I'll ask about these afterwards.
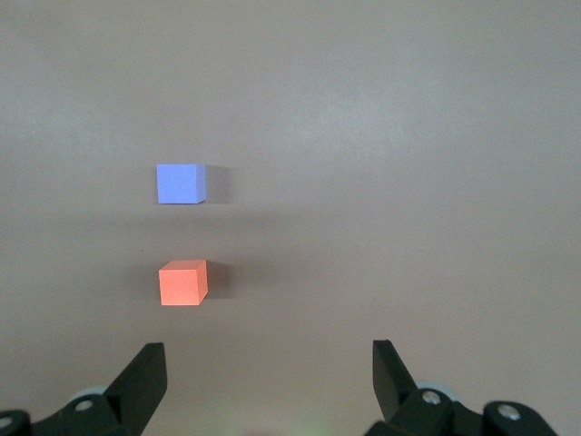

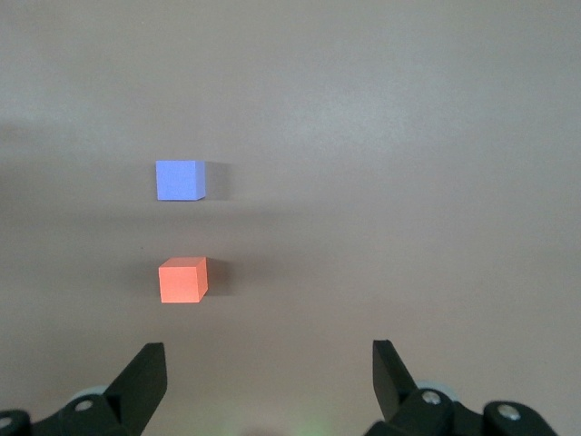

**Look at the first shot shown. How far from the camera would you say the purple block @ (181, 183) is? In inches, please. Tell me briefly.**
21.1 inches, roughly.

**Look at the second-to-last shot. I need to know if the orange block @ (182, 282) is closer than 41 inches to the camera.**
yes

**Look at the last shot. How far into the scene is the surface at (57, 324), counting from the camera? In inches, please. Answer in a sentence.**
The surface at (57, 324) sits about 25.4 inches away.

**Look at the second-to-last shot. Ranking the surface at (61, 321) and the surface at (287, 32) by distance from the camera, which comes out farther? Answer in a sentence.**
The surface at (61, 321), it's more distant.

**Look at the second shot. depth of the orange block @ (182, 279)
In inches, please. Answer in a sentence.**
It's roughly 22.0 inches from the lens.

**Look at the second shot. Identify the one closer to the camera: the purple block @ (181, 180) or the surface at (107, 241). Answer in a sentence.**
It's the purple block @ (181, 180).

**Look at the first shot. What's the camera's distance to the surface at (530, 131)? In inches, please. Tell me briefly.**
Roughly 22.7 inches from the viewpoint.

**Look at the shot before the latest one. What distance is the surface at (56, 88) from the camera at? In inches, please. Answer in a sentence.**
That's 22.7 inches.

